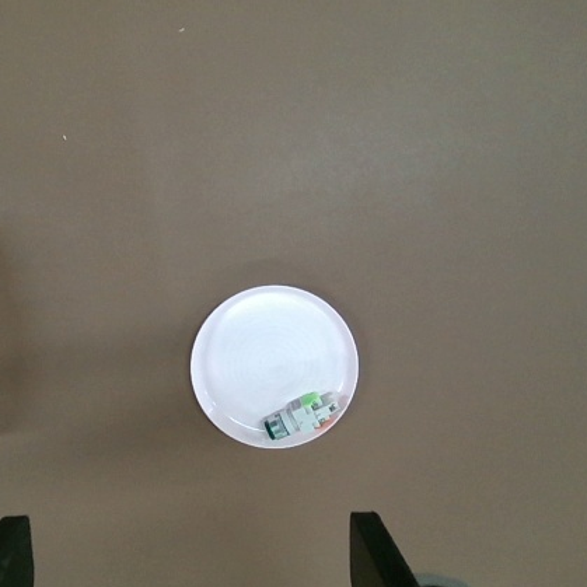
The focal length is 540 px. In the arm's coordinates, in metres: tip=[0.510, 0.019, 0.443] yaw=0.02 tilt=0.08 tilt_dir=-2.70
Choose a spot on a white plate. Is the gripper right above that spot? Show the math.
White plate: pixel (275, 345)
Where the gripper would land: (243, 321)
Offset right in the image ~ 0.035 m
Offset up in the image ~ -0.027 m
Image right, in the arm's axes = (cos(yaw), sin(yaw)) = (cos(0.02), sin(0.02)) = (1.000, 0.020)
Image up, in the arm's axes = (-sin(yaw), cos(yaw)) = (-0.020, 1.000)
Move = offset right * image right + offset up * image up = 0.035 * (1.000, 0.020) + (-0.027) * (-0.020, 1.000) = (0.036, -0.026) m
New position = tip + move = (0.510, 0.019) + (0.036, -0.026) = (0.546, -0.007) m
Distance to move = sqrt(0.036**2 + (-0.026)**2) = 0.044 m
Lined up (within 0.02 m)? 0.044 >= 0.02, so no
